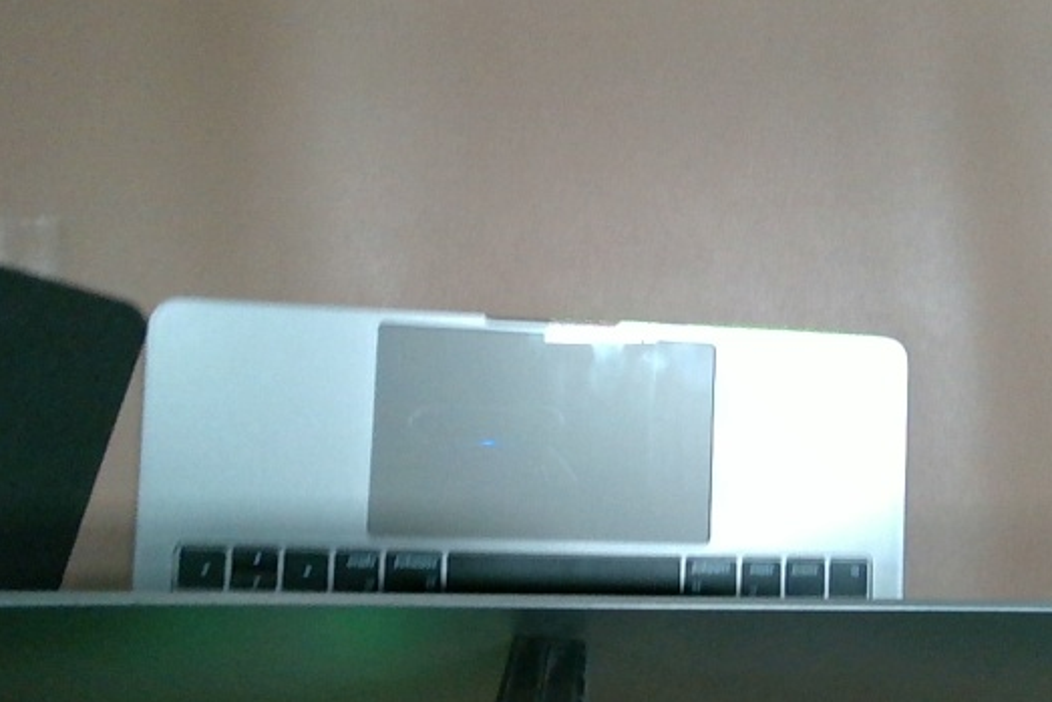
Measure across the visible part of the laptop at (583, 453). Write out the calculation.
Real size ≈ 30.3 cm
Opposite edges: (144, 443), (904, 461)
Size in the image = √((904 − 144)² + (461 − 443)²) = 760 px
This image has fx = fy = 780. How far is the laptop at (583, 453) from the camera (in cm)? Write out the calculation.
Distance = focal length × real size ÷ size in the image = 780 × 30.3 ÷ 760 = 31.1 cm
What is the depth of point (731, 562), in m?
0.32
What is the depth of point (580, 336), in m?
0.32
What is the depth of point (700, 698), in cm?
18.3
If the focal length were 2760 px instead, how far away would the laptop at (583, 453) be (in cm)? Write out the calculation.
Distance = focal length × real size ÷ size in the image = 2760 × 30.3 ÷ 760 = 110.0 cm
